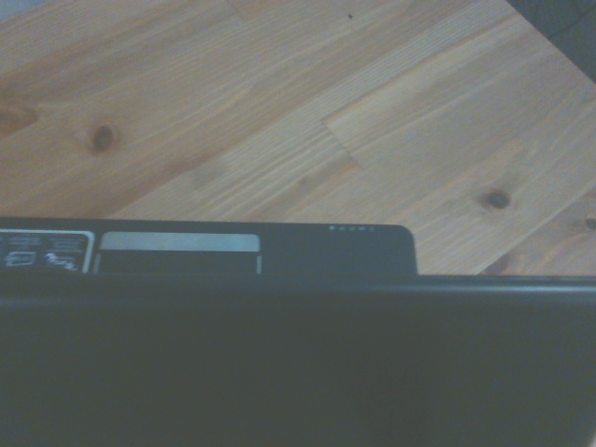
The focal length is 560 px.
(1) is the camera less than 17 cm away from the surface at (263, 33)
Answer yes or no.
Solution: no
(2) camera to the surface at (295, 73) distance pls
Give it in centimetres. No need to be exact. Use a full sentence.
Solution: The camera sees the surface at (295, 73) at a depth of 38 cm.
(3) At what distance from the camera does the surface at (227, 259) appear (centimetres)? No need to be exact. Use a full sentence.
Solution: From where the picture was taken, the surface at (227, 259) is about 32 cm away.
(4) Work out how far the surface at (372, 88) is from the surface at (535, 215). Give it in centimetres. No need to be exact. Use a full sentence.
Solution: The estimated distance from the surface at (535, 215) to the surface at (372, 88) is 13 cm.
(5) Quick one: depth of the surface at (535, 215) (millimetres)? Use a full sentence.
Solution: Measured from the camera, the surface at (535, 215) is 353 mm away.
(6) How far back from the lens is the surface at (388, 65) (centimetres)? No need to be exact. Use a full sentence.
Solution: The surface at (388, 65) is at a depth of 39 cm.
